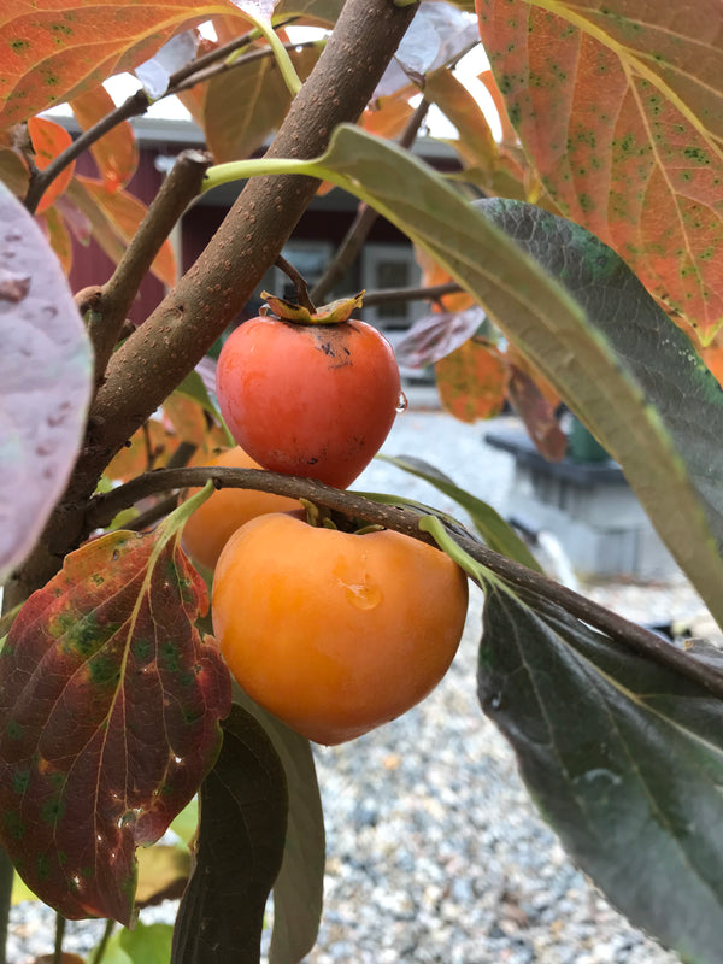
The estimated width of the red-orange persimmon fruit at (x=335, y=623) is 5.8 cm.
Of the green leaf at (x=474, y=510) and the persimmon calyx at (x=312, y=316), the camera is closer to the persimmon calyx.
Lengthwise, the persimmon calyx at (x=312, y=316) comes in at around 2.5 cm.
The green leaf at (x=474, y=510) and the persimmon calyx at (x=312, y=316) sit about 9.0 cm from each other.
The estimated depth of the red-orange persimmon fruit at (x=335, y=623) from the camera is 27.3 cm.
